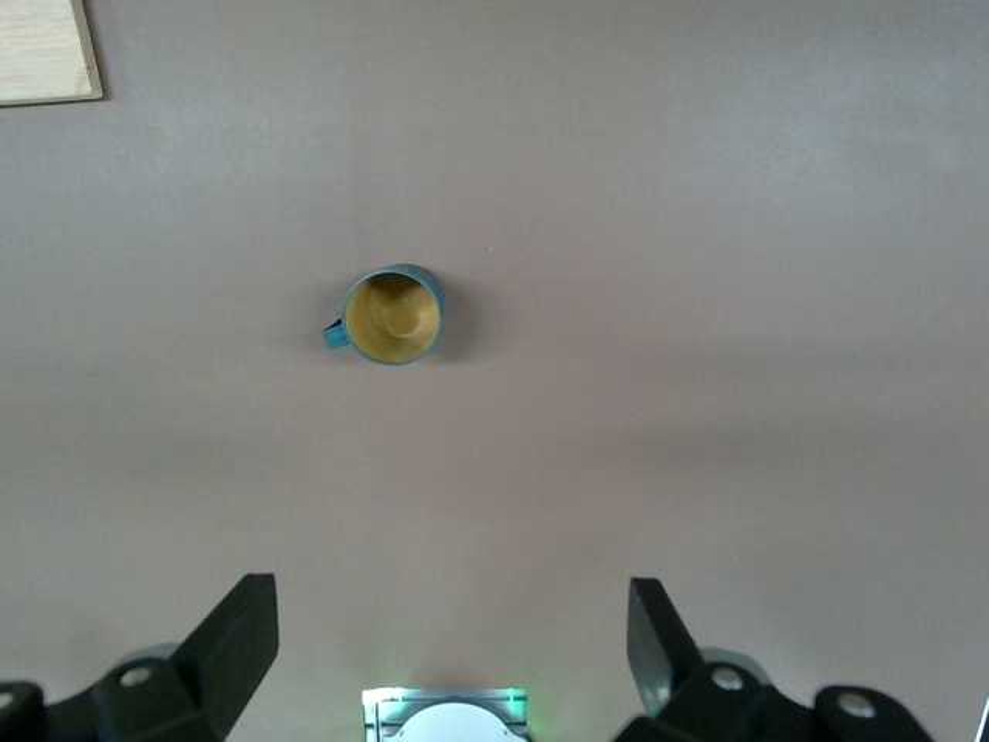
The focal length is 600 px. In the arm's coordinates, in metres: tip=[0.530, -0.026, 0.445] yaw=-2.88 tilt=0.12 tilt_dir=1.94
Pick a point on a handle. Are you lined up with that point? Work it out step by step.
Handle: pixel (334, 336)
Going straight down, the gripper lands at: (477, 328)
Offset right in the image ≈ -0.122 m
Offset up in the image ≈ 0.008 m
Image right, in the arm's axes = (cos(yaw), sin(yaw)) = (cos(-2.88), sin(-2.88)) = (-0.966, -0.259)
Image up, in the arm's axes = (-sin(yaw), cos(yaw)) = (0.259, -0.966)
Move = offset right × image right + offset up × image up = -0.122 × (-0.966, -0.259) + 0.008 × (0.259, -0.966) = (0.120, 0.024) m
Goal = tip + move = (0.530, -0.026) + (0.120, 0.024) = (0.650, -0.002) m
Distance to move = √(0.120² + 0.024²) = 0.122 m
Lined up (within 0.02 m)? 0.122 ≥ 0.02, so no
